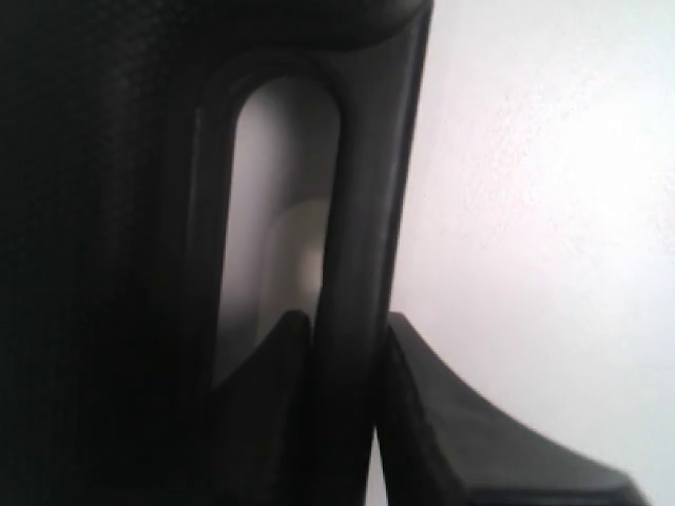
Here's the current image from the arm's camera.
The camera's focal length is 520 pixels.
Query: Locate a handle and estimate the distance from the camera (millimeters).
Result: (358, 211), 94 mm
